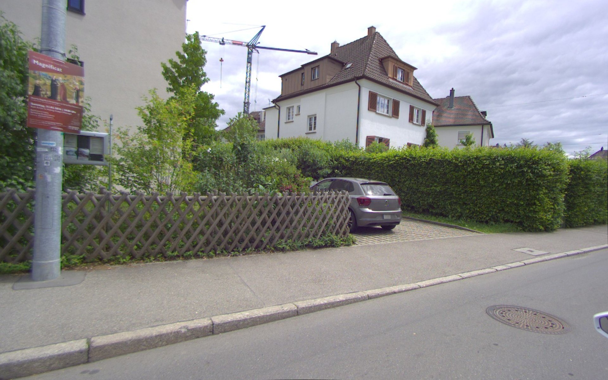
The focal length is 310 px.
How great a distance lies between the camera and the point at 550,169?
34.9ft

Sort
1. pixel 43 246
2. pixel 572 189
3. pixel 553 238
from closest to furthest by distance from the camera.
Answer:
1. pixel 43 246
2. pixel 553 238
3. pixel 572 189

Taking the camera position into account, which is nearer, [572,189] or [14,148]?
[14,148]

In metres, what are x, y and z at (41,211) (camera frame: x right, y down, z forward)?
(-3.22, 0.22, 3.78)

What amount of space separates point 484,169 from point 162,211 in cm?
1043

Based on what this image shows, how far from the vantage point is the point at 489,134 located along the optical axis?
131 feet

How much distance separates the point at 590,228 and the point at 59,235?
16.2 meters

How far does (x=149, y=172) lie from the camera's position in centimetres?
555

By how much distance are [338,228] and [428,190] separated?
6918 mm

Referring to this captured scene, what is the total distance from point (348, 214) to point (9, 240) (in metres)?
5.81

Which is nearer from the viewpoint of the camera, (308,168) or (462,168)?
(462,168)

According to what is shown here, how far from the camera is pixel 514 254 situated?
22.8 ft

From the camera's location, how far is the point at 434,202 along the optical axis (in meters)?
12.2

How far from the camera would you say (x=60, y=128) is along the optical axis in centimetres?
394

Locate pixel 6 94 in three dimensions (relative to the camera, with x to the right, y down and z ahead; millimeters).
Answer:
(-3928, -1226, 4086)

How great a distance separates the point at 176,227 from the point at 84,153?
1984 mm

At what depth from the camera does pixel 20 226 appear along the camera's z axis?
406 centimetres

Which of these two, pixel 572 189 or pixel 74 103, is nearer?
pixel 74 103

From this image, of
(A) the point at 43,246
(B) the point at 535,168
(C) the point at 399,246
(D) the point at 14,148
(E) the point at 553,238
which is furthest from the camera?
(B) the point at 535,168

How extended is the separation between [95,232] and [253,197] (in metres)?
2.44

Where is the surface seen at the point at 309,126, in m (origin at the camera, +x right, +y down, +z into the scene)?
(0.23, -5.27, 25.93)

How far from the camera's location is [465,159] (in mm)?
11209

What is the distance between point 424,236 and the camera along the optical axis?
8.16 meters
